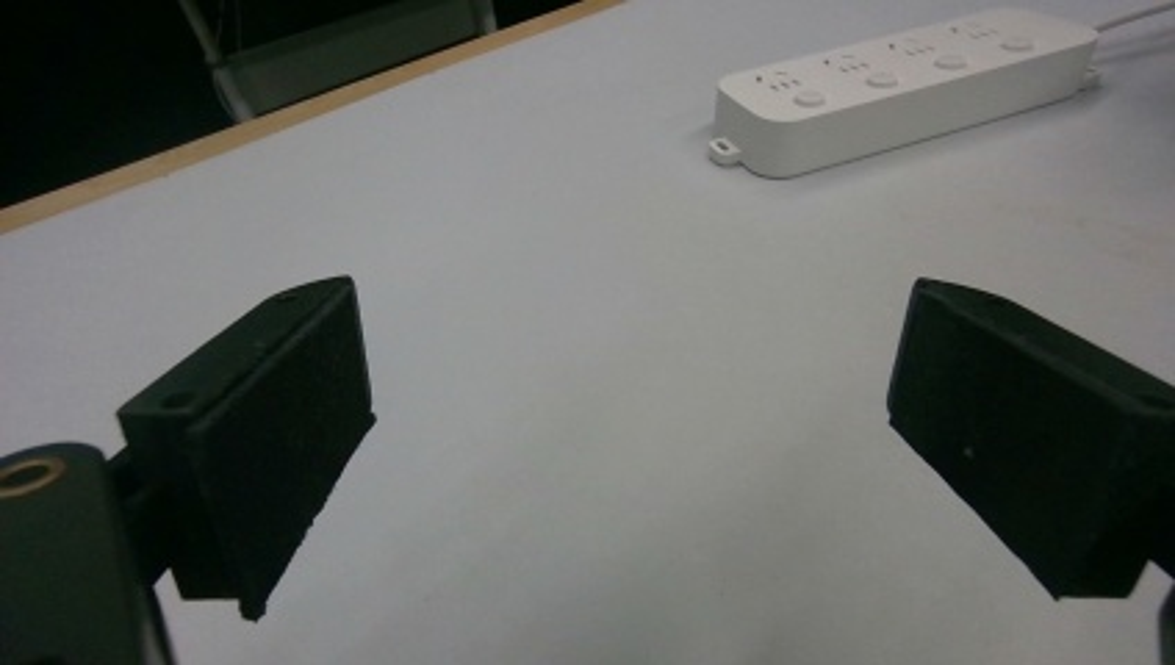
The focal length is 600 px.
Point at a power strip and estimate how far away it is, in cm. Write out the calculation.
Pixel: (829, 106)
Edges: (717, 136), (1096, 42)
Apparent span = sqrt((1096 - 717)^2 + (136 - 42)^2) = 390 px
Physical span ≈ 20.2 cm
Depth = focal length * physical span / apparent span = 600 * 20.2 / 390 = 31.1 cm
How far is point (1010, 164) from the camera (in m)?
0.296
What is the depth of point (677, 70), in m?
0.431
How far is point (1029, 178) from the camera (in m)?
0.285
